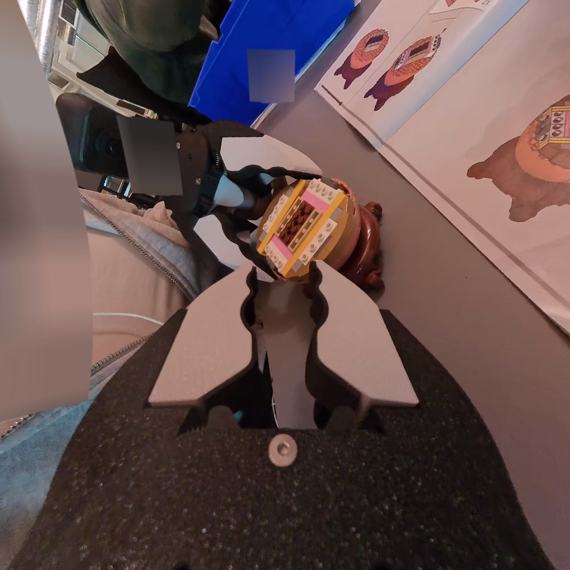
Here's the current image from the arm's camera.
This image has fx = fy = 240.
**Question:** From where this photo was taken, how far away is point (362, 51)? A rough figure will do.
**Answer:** approx. 28 centimeters

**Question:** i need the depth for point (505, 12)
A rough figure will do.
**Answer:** approx. 17 centimeters

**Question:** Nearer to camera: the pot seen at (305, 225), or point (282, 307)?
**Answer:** the pot seen at (305, 225)

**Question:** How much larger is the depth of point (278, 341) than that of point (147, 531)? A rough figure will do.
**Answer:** approx. 20 centimeters

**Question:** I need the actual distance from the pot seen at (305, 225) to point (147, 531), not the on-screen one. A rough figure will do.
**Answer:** approx. 15 centimeters

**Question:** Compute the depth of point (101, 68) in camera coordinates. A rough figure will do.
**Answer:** approx. 78 centimeters

